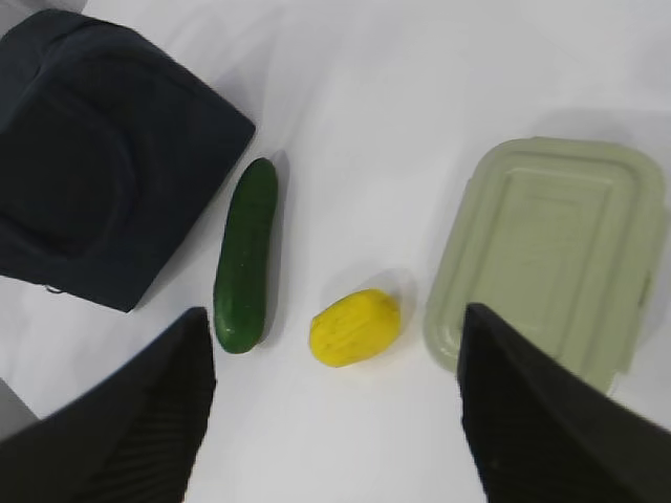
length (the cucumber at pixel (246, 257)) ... 17cm
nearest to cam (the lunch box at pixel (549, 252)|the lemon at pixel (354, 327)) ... The lunch box
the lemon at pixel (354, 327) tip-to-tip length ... 7cm
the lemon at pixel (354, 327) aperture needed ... 4cm
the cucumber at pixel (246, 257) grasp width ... 4cm
